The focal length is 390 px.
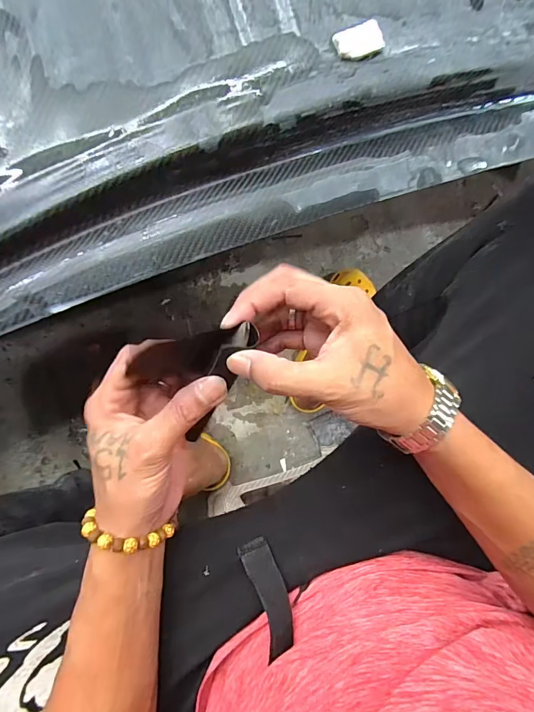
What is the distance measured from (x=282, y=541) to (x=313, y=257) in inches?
19.88

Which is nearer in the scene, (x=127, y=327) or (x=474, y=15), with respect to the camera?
(x=474, y=15)

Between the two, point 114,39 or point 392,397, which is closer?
point 392,397

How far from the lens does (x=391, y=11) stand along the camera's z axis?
387mm

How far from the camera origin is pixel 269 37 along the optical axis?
37.1 centimetres

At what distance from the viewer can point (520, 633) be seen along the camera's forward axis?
0.935 ft

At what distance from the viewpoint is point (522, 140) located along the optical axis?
426 millimetres

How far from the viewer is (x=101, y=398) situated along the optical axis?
0.27 m

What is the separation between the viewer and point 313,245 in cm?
70.9

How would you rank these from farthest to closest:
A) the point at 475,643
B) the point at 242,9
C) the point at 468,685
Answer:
the point at 242,9
the point at 475,643
the point at 468,685

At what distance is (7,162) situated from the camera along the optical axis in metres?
0.34

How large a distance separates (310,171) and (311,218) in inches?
1.92

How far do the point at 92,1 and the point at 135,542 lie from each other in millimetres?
448

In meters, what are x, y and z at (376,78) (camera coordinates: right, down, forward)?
(0.109, -0.275, 0.383)

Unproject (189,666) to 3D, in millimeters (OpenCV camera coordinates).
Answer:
(-64, 257, 320)

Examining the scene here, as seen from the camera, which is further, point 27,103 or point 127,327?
point 127,327

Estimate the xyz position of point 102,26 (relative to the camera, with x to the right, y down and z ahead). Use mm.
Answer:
(-146, -293, 343)

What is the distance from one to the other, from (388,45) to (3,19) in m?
0.36

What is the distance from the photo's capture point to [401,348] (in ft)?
0.78

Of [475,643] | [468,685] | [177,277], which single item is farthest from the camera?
[177,277]

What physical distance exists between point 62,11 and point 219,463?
1.841ft

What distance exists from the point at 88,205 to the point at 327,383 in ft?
0.94

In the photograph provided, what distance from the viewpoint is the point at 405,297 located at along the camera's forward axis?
0.39m
